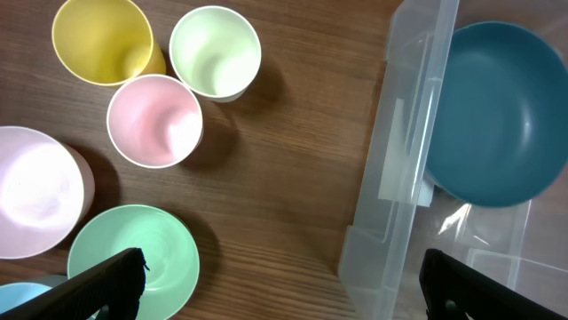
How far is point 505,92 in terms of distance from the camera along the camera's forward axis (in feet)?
1.169

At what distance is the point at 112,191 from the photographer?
12.25 inches

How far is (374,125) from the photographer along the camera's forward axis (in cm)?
34.4

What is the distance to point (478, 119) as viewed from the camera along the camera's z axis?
0.361 meters

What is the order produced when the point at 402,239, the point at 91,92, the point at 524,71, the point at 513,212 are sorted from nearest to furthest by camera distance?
the point at 402,239
the point at 91,92
the point at 524,71
the point at 513,212

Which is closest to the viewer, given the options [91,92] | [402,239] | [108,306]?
[108,306]

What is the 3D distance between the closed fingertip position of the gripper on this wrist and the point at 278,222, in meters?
0.243

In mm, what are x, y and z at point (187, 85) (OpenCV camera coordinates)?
(-80, -62, 239)

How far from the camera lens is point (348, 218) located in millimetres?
347

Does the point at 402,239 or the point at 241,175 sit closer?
the point at 402,239

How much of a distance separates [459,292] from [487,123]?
0.366 m

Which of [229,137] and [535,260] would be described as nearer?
[229,137]

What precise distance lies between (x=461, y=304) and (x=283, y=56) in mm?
307

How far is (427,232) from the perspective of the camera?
1.183 ft

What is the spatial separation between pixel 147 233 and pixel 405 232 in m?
0.262

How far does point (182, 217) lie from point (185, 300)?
86 mm

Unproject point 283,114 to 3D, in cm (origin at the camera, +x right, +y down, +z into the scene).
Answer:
(-0.1, -5.4, 33.5)

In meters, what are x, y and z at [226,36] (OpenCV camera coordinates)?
(-0.057, -0.122, 0.284)

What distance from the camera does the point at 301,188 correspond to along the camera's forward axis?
1.111ft

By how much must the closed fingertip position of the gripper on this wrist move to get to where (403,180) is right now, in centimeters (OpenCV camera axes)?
(9.7, -1.8, 13.6)

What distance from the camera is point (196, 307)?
0.325m

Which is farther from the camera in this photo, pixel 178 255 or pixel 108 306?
pixel 178 255

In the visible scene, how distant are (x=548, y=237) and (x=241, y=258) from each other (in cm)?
40.8

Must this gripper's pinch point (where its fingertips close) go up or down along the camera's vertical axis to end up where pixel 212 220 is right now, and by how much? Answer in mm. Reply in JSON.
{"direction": "down", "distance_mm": 34}

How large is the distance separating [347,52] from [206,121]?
0.185 meters

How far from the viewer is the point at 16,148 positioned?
28.4 cm

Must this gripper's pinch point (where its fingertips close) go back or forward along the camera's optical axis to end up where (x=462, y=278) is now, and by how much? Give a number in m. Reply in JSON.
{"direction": "back", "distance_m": 0.022}
